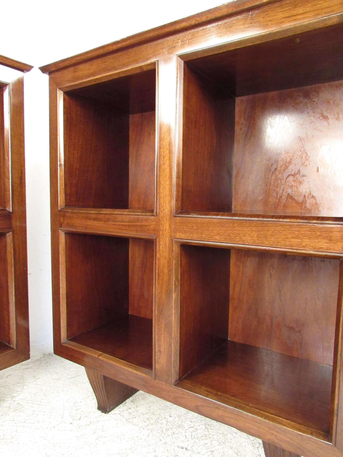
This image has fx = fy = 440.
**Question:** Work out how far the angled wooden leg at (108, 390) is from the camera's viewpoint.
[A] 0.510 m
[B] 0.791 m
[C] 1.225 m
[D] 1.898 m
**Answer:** C

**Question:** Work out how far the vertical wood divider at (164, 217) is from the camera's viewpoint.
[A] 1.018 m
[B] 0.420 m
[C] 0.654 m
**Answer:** A

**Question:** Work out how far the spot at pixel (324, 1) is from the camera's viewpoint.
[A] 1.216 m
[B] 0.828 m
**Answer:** B

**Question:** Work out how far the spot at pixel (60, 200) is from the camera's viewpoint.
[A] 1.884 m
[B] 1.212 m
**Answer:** B

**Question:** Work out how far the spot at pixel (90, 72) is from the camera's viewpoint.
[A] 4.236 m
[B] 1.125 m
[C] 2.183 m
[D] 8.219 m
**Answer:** B

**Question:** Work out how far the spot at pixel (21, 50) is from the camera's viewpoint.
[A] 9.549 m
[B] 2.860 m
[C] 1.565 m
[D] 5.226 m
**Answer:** C

